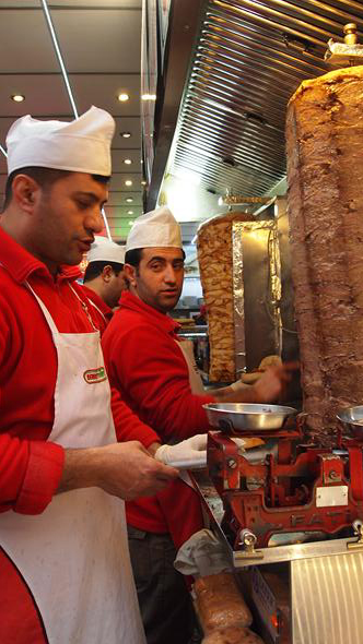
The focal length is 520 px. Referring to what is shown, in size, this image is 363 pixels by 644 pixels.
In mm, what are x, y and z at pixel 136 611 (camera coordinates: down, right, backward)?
(942, -147, -1704)

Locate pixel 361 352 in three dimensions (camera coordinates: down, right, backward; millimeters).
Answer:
(109, 652, -1891)

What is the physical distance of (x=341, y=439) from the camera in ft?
4.38

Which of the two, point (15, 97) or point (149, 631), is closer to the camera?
point (149, 631)

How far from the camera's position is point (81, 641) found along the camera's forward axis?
1461 mm

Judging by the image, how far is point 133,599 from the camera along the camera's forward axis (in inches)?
67.1

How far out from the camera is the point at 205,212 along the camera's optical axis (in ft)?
15.2

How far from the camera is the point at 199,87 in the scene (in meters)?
2.15

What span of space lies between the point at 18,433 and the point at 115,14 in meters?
4.10

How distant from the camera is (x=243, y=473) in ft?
3.89

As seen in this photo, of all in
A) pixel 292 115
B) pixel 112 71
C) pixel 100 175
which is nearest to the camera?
pixel 100 175

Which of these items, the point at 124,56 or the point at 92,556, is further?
the point at 124,56

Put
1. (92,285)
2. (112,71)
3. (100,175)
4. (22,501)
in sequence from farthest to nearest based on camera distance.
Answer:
(112,71)
(92,285)
(100,175)
(22,501)

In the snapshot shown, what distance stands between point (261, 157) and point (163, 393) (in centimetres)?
161

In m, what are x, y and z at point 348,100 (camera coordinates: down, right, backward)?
(-0.82, 0.62, -1.92)

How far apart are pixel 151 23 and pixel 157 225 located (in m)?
1.12

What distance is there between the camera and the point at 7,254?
138cm

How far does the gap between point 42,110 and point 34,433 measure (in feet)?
19.0

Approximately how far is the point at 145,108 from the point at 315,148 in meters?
2.22

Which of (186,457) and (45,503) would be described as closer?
(45,503)

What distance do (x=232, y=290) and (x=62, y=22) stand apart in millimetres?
2744

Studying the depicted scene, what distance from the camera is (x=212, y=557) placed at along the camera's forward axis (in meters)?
1.64

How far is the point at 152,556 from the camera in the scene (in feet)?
7.51
